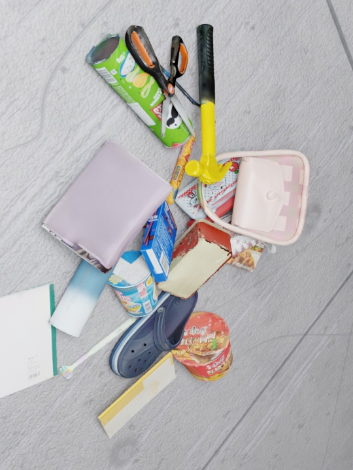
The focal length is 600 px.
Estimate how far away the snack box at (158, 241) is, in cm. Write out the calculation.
Opposite edges: (166, 202), (151, 275)
Real size across the view ≈ 14.5 cm
Apparent size = sqrt((166 - 151)^2 + (275 - 202)^2) = 75 px
Depth = focal length * real size / apparent size = 600 * 14.5 / 75 = 116.0 cm
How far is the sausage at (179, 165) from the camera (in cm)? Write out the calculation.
Opposite edges: (190, 136), (168, 204)
Real size across the view ≈ 14.2 cm
Apparent size = sqrt((190 - 168)^2 + (204 - 136)^2) = 71 px
Depth = focal length * real size / apparent size = 600 * 14.2 / 71 = 120.0 cm
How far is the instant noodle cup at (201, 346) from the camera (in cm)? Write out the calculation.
Opposite edges: (203, 311), (203, 381)
Real size across the view ≈ 15.7 cm
Apparent size = 381 - 311 = 70 px
Depth = focal length * real size / apparent size = 600 * 15.7 / 70 = 134.6 cm
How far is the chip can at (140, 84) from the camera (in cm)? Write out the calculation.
Opposite edges: (98, 42), (187, 140)
Real size across the view ≈ 23.4 cm
Apparent size = sqrt((187 - 98)^2 + (140 - 42)^2) = 132 px
Depth = focal length * real size / apparent size = 600 * 23.4 / 132 = 106.4 cm
